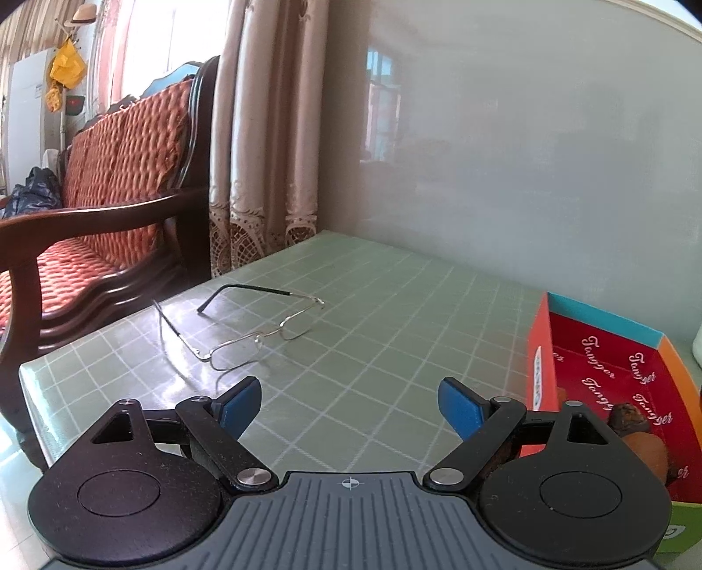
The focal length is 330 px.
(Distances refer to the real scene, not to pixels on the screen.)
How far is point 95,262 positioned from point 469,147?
1064 mm

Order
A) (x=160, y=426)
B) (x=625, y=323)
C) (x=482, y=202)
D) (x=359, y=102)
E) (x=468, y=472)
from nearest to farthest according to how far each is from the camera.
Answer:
1. (x=468, y=472)
2. (x=160, y=426)
3. (x=625, y=323)
4. (x=482, y=202)
5. (x=359, y=102)

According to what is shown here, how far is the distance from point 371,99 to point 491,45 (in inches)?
9.39

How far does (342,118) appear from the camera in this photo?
21.61 inches

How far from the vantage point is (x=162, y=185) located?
2.006 ft

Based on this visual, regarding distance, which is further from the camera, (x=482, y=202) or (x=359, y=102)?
(x=359, y=102)

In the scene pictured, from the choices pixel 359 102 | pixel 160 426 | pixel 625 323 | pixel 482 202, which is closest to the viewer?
pixel 160 426

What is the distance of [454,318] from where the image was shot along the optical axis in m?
0.348

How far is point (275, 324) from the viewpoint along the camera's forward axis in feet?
0.999

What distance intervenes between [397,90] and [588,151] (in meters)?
0.332

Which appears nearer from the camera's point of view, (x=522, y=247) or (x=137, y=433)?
(x=137, y=433)

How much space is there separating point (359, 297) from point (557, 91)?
43.7 centimetres

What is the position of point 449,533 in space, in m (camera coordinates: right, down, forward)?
(0.017, 0.039, 0.044)

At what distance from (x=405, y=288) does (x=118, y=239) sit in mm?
828

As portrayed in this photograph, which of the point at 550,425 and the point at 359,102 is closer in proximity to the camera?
the point at 550,425

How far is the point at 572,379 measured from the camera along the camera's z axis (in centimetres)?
25.7

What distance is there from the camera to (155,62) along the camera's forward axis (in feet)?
2.965

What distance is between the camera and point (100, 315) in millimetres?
509

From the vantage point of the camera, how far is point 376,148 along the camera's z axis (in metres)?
0.540

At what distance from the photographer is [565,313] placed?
28.9 cm

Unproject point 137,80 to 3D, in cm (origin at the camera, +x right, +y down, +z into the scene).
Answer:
(-98.9, -103.7, 101.3)

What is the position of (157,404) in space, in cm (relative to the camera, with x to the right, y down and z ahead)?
(-13.7, 7.2, 19.6)

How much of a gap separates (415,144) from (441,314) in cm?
31.9
